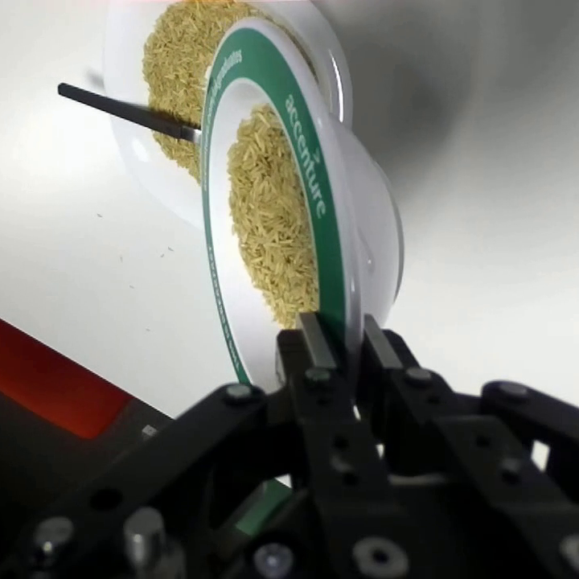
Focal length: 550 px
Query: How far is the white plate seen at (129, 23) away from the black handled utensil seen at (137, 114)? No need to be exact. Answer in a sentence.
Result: The distance is about 0.07 m.
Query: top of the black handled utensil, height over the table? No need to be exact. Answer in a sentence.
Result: It reaches 0.05 m.
